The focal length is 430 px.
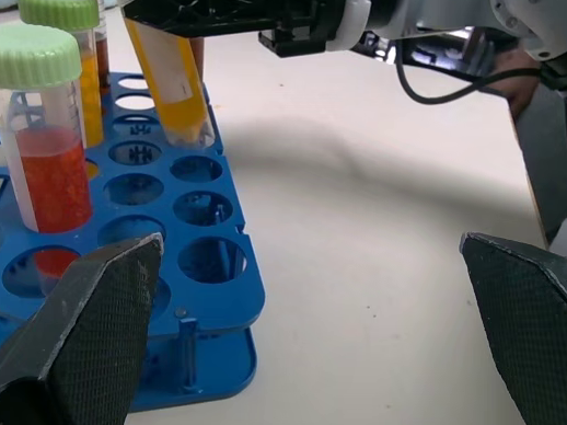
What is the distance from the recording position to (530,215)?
336 mm

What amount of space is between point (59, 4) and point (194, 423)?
0.611 feet

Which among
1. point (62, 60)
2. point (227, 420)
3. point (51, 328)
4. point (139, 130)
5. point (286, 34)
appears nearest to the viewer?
point (51, 328)

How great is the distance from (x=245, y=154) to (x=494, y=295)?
267 mm

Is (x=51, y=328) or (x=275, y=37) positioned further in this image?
(x=275, y=37)

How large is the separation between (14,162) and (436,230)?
0.248 m

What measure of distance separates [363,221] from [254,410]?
0.500ft

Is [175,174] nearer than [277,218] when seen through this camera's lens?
Yes

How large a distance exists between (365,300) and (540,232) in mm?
170

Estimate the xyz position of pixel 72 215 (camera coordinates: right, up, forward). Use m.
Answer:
(-0.087, -0.001, 0.175)

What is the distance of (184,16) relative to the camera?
0.650 feet

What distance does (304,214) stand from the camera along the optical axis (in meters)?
0.287

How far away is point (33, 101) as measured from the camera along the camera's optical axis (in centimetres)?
14.3

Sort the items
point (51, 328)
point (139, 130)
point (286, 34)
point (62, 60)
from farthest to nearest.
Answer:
point (139, 130) > point (286, 34) > point (62, 60) > point (51, 328)

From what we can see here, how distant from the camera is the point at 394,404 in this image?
0.186m

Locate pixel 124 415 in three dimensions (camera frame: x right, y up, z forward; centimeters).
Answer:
(-2.9, -3.7, 7.7)

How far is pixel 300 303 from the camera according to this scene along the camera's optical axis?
224mm

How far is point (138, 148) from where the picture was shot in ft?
0.796

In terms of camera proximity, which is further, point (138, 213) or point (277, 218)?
point (277, 218)

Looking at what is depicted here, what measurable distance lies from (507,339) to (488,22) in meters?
0.214

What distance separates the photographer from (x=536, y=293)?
7.4 centimetres

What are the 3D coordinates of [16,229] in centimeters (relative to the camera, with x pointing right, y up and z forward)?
(-10.9, -0.7, 17.3)

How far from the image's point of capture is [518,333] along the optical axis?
0.080m
